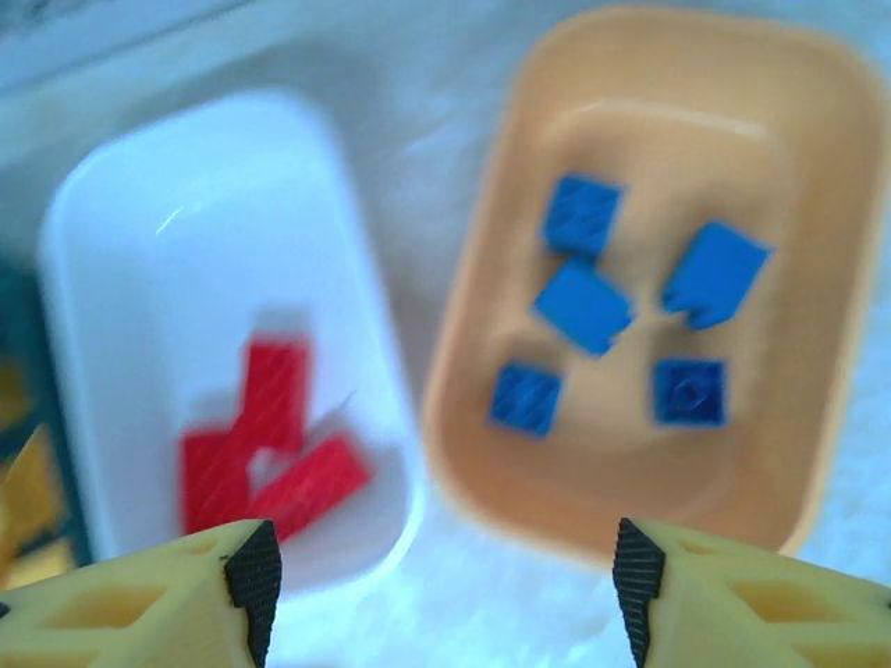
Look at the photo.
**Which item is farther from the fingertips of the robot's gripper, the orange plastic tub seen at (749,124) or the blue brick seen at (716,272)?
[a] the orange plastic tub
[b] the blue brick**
a

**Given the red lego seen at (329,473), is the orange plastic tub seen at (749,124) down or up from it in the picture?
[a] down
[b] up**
b

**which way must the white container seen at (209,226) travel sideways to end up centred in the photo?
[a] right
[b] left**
a

